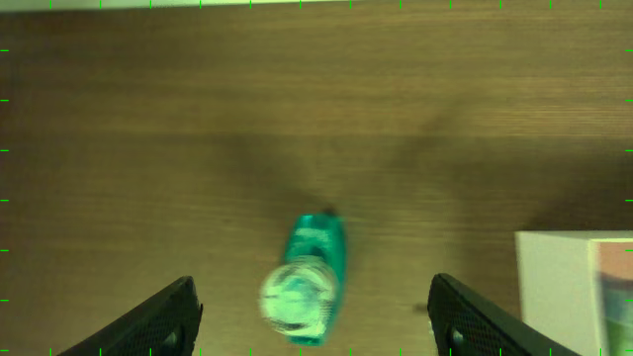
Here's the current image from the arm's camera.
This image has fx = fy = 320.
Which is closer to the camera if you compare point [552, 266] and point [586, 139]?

Point [552, 266]

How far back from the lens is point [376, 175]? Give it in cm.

31.6 centimetres

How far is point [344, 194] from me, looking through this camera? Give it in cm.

31.8 centimetres

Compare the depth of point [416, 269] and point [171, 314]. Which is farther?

Point [416, 269]

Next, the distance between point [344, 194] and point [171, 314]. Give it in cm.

24.8 centimetres

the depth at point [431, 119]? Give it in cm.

31.7 centimetres

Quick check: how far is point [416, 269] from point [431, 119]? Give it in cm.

14.6 centimetres

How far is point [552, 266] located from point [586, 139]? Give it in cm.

13.9 centimetres

